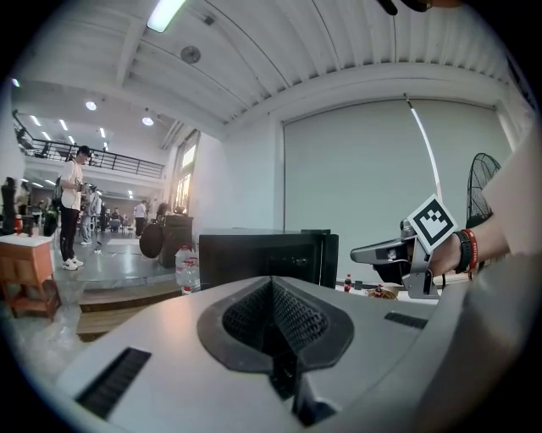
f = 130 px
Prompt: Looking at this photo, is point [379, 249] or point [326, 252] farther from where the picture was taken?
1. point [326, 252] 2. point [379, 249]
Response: 1

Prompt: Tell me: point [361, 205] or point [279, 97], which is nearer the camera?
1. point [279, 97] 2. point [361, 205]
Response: 2

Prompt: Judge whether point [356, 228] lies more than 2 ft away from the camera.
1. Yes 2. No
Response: 1

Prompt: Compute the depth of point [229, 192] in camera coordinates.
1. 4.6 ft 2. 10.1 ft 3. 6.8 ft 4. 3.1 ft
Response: 3

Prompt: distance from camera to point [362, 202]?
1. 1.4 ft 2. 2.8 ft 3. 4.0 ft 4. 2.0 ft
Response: 3

